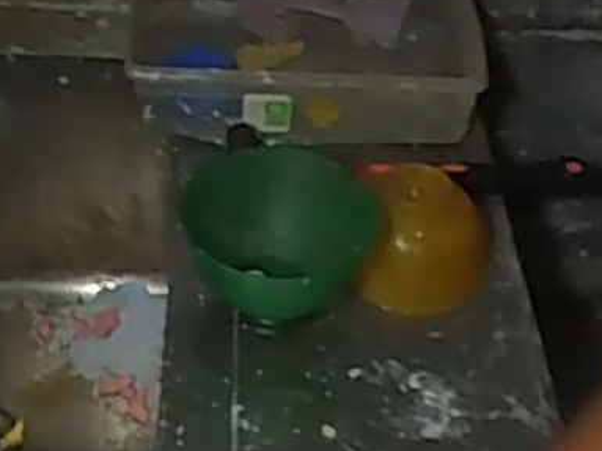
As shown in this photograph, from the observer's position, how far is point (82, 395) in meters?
0.94

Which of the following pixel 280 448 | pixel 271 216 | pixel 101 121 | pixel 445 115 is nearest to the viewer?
pixel 280 448

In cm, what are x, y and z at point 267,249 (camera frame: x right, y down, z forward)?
(-2.2, 1.6, 66.8)

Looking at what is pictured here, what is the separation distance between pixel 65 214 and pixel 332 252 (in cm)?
39.5

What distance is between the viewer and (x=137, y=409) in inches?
36.60

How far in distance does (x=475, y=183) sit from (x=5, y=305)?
50.4 centimetres

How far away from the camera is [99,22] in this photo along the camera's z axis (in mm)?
875

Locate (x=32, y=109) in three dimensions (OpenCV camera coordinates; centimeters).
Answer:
(-23.3, -10.1, 87.1)

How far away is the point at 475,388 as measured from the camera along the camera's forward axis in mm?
628

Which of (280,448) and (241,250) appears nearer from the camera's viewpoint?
(280,448)

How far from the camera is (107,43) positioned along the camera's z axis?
0.85 m

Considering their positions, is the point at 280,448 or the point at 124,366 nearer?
the point at 280,448

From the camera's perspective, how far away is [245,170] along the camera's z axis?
64.6cm

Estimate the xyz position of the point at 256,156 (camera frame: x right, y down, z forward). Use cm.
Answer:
(-2.8, -4.4, 64.4)

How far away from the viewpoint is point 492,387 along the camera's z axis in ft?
2.07

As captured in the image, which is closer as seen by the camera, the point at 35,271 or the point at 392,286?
the point at 392,286

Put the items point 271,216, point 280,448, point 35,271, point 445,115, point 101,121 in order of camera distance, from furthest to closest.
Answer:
point 35,271, point 101,121, point 445,115, point 271,216, point 280,448

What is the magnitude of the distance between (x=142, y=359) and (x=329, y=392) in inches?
15.70

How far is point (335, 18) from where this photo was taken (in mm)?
843

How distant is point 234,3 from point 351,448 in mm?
419

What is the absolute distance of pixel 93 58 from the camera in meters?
0.82

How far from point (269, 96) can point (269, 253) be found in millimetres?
136

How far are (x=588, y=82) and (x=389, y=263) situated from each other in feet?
1.11
